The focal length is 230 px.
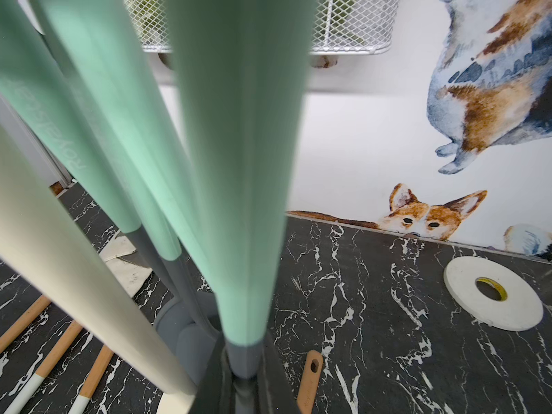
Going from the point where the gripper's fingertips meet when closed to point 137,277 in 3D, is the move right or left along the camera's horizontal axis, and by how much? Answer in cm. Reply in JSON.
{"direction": "left", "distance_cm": 25.2}

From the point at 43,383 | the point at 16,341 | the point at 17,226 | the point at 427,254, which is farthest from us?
the point at 427,254

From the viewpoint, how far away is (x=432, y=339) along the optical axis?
380 millimetres

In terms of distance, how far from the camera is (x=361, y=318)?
394 millimetres

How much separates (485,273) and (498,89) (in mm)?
282

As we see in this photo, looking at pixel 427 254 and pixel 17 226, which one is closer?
pixel 17 226

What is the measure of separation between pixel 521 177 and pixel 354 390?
1.380 feet

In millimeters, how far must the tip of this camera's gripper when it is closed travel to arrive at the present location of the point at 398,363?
354

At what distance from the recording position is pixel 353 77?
0.38m

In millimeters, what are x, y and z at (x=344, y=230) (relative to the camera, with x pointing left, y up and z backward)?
(-141, -48, -523)

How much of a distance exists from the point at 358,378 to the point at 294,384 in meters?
0.09

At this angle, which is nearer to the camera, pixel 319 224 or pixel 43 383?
pixel 43 383

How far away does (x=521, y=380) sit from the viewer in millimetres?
354

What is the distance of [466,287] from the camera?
43.7cm

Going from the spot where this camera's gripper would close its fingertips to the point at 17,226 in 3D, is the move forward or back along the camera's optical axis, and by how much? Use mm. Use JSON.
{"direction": "back", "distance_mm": 47}

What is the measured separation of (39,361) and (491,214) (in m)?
0.81

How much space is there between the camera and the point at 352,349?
0.36 meters

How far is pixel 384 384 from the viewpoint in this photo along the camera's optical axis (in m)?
0.33

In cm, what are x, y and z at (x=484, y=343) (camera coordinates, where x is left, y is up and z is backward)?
(-30.2, -18.8, -38.4)

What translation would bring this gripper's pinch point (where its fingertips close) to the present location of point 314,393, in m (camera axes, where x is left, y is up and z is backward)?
(-0.059, -0.177, -0.216)

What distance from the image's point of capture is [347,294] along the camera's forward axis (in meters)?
0.42

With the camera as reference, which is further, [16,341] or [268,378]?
[16,341]

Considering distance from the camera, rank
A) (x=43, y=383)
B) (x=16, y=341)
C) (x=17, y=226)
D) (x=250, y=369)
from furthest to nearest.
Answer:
1. (x=16, y=341)
2. (x=43, y=383)
3. (x=250, y=369)
4. (x=17, y=226)

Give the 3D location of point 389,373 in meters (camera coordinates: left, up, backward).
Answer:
(-0.154, -0.216, -0.343)

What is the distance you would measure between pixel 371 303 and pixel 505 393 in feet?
0.56

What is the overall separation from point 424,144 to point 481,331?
0.933ft

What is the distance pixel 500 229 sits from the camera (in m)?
0.51
